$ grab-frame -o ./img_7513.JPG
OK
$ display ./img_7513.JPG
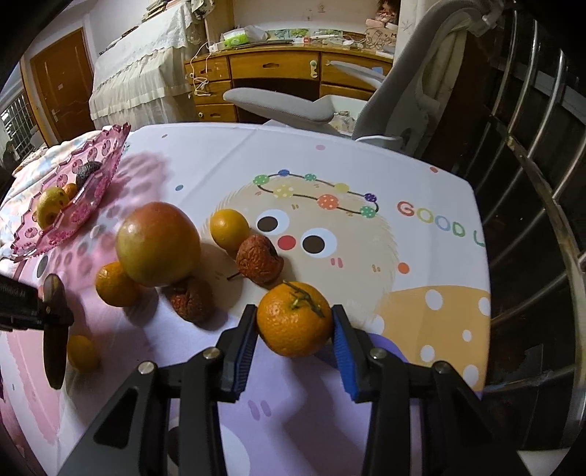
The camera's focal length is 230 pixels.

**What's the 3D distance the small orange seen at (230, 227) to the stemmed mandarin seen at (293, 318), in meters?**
0.090

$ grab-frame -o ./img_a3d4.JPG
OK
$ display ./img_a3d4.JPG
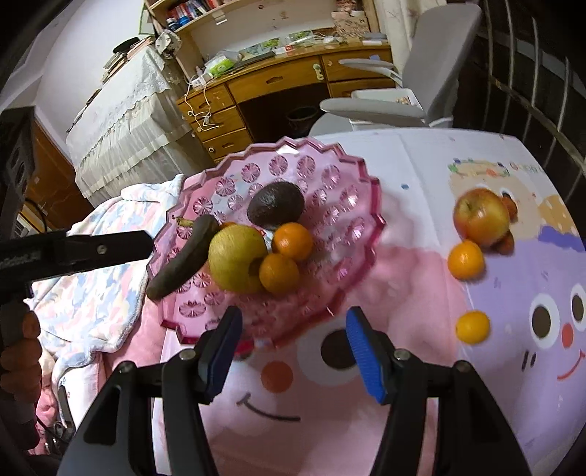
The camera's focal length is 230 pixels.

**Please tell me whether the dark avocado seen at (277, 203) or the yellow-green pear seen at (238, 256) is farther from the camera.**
dark avocado

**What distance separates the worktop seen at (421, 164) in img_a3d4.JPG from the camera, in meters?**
0.280

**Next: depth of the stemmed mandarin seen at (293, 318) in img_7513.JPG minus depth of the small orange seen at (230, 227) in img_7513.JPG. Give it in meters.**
-0.060

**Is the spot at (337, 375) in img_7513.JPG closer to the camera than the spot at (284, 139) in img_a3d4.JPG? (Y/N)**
Y

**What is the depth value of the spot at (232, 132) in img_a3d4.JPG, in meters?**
1.139

